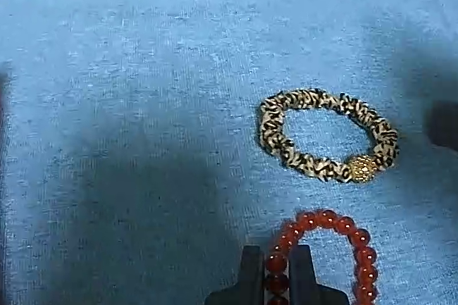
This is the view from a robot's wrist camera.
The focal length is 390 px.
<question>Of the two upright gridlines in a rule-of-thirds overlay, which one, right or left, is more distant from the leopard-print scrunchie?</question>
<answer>Left.</answer>
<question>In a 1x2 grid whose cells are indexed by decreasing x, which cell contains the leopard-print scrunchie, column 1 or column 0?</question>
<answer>Column 0.</answer>
